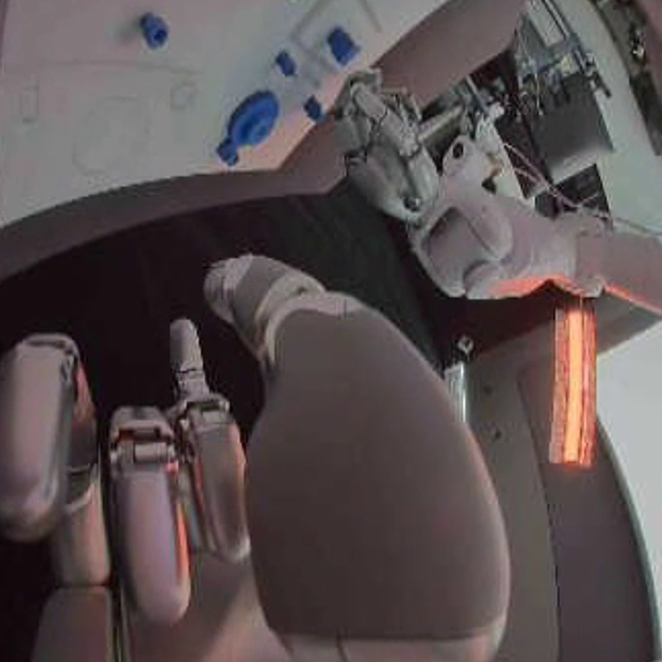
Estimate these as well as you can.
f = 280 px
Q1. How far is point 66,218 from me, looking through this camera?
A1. Along the camera's viewing axis, point 66,218 is 16.3 centimetres out.

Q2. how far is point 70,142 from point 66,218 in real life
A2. A straight line from point 66,218 to point 70,142 would be 8.0 centimetres long.

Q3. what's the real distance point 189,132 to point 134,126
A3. The real-world distance between point 189,132 and point 134,126 is approximately 6.4 centimetres.

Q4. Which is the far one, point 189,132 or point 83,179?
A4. Depth comparison of point 189,132 and point 83,179: the farther is point 189,132.

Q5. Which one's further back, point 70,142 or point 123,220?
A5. Of point 70,142 and point 123,220, the one with the larger depth is point 123,220.

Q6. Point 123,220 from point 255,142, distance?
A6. As the crow flies, point 123,220 to point 255,142 is 16.1 centimetres.

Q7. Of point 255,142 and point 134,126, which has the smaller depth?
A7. Of point 255,142 and point 134,126, the shallower in depth is point 134,126.

